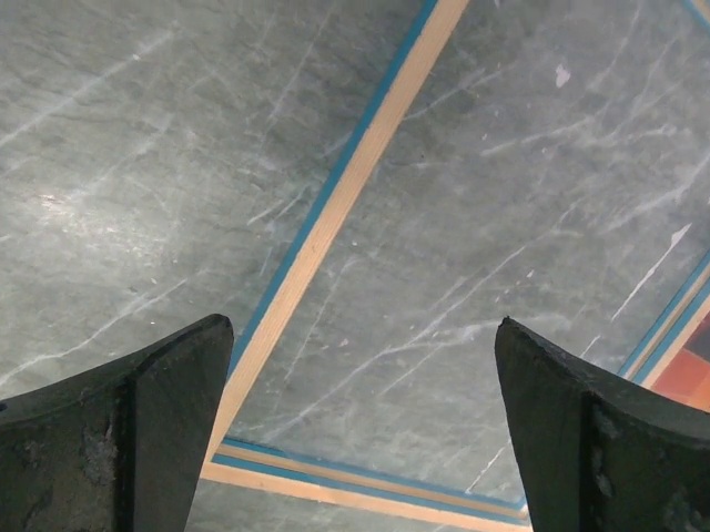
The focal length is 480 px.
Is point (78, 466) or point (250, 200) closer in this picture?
point (78, 466)

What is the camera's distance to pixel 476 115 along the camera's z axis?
0.288m

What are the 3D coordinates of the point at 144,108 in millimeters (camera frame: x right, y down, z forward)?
(-105, -79, 245)

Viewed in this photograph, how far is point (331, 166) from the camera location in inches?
11.00

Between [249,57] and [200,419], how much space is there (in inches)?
7.51

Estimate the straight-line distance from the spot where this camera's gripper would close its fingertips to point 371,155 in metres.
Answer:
0.157

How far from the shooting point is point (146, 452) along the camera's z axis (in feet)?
0.322

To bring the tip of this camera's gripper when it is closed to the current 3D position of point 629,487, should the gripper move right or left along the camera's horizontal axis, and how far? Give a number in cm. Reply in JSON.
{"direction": "right", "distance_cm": 3.8}

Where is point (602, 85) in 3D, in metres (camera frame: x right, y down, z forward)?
(0.161, -0.117, 0.301)

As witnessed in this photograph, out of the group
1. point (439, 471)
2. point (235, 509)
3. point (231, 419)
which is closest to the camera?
point (231, 419)

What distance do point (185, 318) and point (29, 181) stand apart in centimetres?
10.7

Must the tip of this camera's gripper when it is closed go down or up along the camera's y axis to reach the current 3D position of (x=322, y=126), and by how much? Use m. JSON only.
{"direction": "up", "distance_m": 0.096}

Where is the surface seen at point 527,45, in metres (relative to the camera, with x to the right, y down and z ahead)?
(0.103, -0.131, 0.279)

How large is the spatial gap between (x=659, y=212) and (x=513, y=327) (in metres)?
0.301

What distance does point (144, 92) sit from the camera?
0.796 feet

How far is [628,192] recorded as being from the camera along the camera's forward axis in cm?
33.9

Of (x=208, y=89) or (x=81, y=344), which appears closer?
(x=208, y=89)

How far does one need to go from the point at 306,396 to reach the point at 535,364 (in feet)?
0.825

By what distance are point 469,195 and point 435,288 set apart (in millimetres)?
68

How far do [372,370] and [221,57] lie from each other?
0.221 m

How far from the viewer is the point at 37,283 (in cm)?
26.6

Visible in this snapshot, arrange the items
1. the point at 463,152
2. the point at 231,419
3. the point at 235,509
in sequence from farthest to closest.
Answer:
1. the point at 235,509
2. the point at 231,419
3. the point at 463,152

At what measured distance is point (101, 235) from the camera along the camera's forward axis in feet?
0.866

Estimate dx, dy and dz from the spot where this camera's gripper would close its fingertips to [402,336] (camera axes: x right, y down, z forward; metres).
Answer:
(0.032, 0.032, 0.189)

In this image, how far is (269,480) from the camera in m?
0.347

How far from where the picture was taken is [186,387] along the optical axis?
117 millimetres

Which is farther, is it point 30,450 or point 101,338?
point 101,338
